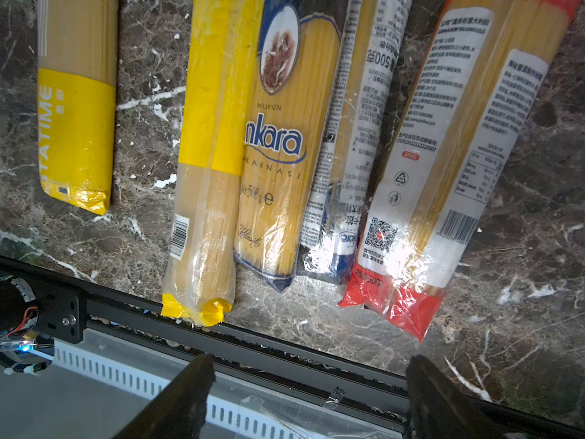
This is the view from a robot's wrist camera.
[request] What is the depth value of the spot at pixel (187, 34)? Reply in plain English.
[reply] The camera's distance to the spot at pixel (187, 34) comes out to 253 millimetres.
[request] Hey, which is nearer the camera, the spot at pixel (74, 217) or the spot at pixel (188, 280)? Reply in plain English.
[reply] Between the spot at pixel (74, 217) and the spot at pixel (188, 280), the lens is nearest to the spot at pixel (188, 280).
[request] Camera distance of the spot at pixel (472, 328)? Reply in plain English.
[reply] The spot at pixel (472, 328) appears at a camera distance of 215 millimetres.
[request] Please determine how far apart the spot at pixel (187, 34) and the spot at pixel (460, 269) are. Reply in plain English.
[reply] A string stretched from the spot at pixel (187, 34) to the spot at pixel (460, 269) would measure 332 millimetres.
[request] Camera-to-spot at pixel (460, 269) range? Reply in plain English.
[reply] Measured from the camera, the spot at pixel (460, 269) is 212 millimetres away.
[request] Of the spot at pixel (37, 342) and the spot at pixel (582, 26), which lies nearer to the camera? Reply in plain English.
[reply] When the spot at pixel (37, 342) and the spot at pixel (582, 26) are compared by distance to the camera, the closer is the spot at pixel (582, 26).
